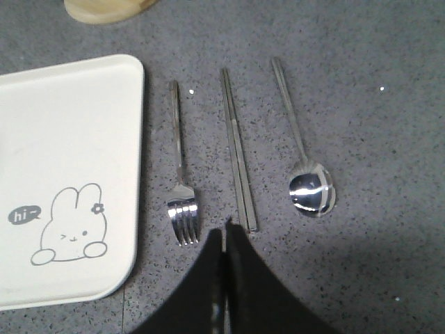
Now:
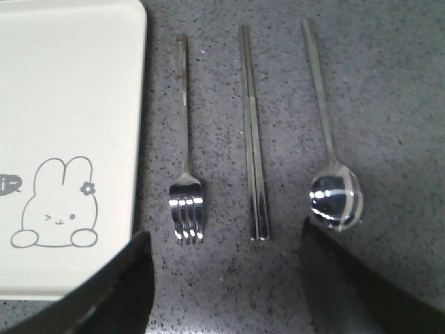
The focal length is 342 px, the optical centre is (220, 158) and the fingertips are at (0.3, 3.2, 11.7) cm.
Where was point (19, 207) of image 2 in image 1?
[38, 231]
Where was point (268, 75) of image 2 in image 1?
[246, 102]
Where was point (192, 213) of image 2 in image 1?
[189, 218]
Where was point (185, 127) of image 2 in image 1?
[179, 150]
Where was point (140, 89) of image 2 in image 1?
[139, 125]
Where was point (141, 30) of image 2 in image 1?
[139, 81]
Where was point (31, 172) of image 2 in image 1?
[49, 201]
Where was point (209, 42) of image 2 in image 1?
[196, 84]
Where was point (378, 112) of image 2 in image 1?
[341, 119]
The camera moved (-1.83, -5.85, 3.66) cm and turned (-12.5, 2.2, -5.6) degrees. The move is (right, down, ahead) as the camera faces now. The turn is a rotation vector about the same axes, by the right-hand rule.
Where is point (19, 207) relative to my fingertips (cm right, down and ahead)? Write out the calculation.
In image 1: (38, 231)
Lens distortion: small
Corrected for the turn = (38, 231) rotated by (12.5, -2.2, 5.6) degrees = (21, 137)
Disparity in y = 137 − 207 = -70 px
Pixels from centre = 137 − 158 = -21 px
Depth = (focal length × move down − pixels from centre × move ahead) / disparity = (342 × (-5.85) − (-21) × 3.66) / (-70) = (-2000.7 − (-76.86)) / (-70) = -1923.84 / (-70) = 27.5 cm
Right of the camera ≈ -16.1 cm
Down from the camera ≈ 3.8 cm
From the fingertips = (right, down, depth) − fingertips = (-16.1, 3.8, 27.5) − (0.3, 3.2, 11.7) = (-16.4, 0.6, 15.8) cm
Between the fingers? no
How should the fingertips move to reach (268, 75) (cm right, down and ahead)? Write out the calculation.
In image 1: (246, 102)
Lens distortion: small
Corrected for the turn = (246, 102) rotated by (12.5, -2.2, 5.6) degrees = (243, 24)
Disparity in y = 24 − 75 = -51 px
Pixels from centre = 24 − 158 = -134 px
Depth = (focal length × move down − pixels from centre × move ahead) / disparity = (342 × (-5.85) − (-134) × 3.66) / (-51) = (-2000.7 − (-490.44)) / (-51) = -1510.26 / (-51) = 29.6 cm
Right of the camera = (x − centre x) × depth / focal length = (268 − 220) × 29.6 / 342 = 4.2 cm
Down from the camera = (y − centre y) × depth / focal length = (75 − 158) × 29.6 / 342 = -7.2 cm
From the fingertips = (right, down, depth) − fingertips = (4.2, -7.2, 29.6) − (0.3, 3.2, 11.7) = (3.9, -10.4, 17.9) cm
Between the fingers? no
